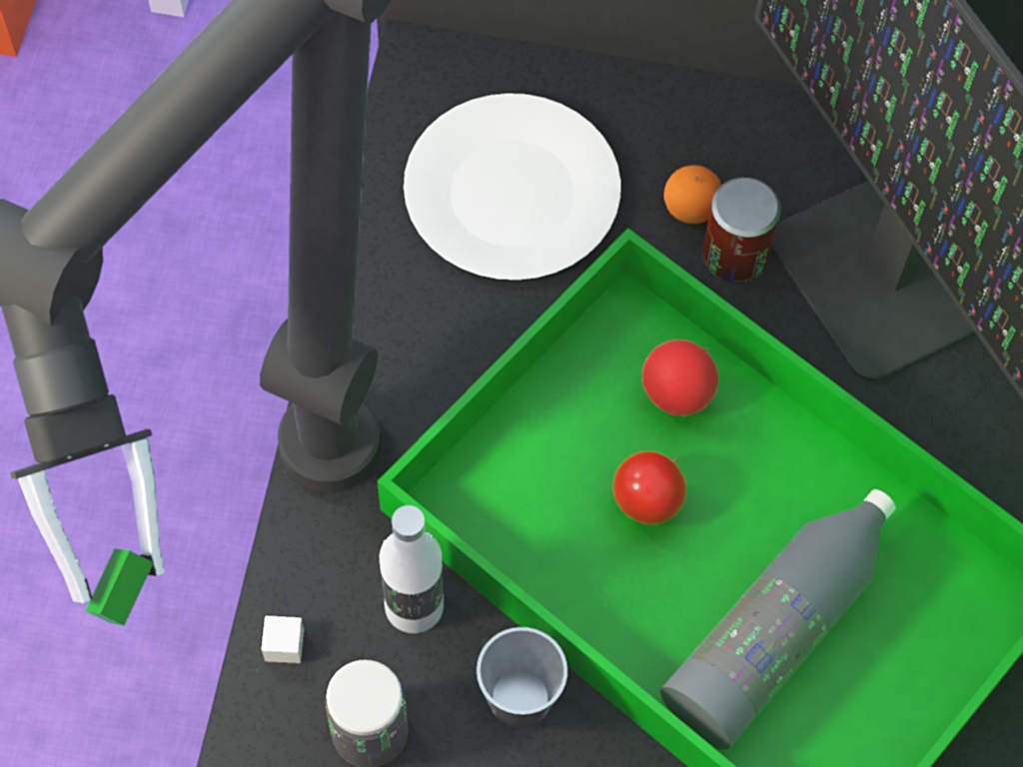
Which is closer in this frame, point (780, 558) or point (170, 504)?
point (780, 558)

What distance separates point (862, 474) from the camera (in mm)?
2210

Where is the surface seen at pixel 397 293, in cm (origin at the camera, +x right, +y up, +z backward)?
(-12.7, 10.0, -230.0)

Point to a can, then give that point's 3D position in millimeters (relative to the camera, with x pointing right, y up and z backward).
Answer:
[740,230], at (245, 164, -2216)

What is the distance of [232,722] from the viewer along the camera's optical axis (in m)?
2.082

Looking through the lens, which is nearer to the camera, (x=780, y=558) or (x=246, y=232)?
(x=780, y=558)

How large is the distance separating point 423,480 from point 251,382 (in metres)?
0.864

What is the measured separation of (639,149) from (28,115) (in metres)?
1.216

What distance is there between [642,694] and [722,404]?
369 mm

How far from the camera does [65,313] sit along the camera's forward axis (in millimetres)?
1691

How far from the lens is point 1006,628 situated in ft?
7.011

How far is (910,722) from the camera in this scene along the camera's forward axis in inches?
82.33

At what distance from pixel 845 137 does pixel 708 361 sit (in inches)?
11.17

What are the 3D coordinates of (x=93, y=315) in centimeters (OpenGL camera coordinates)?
(-61.4, 10.1, -305.1)

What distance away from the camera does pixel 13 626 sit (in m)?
2.838

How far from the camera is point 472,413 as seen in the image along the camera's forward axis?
2197mm

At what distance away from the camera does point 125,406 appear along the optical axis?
2987mm

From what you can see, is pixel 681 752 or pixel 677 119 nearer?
pixel 681 752

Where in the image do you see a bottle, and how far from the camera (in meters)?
[777, 623], 2.043 meters
